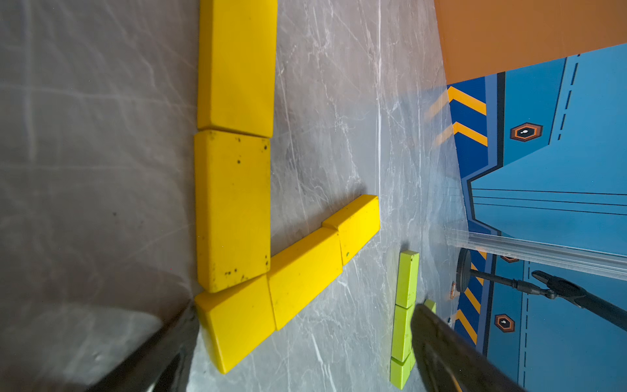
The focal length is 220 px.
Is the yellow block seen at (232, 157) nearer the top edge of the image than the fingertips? Yes.
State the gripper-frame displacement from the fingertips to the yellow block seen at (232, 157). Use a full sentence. To touch the yellow block seen at (232, 157), the robot must shift its gripper 3.0 cm left, 6.0 cm up and 2.3 cm forward.
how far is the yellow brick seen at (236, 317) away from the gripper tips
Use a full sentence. Measured from the fingertips, the yellow brick seen at (236, 317) is 3.0 cm away.
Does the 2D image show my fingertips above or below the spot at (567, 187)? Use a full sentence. The fingertips appear below the spot at (567, 187) in the 2D image.
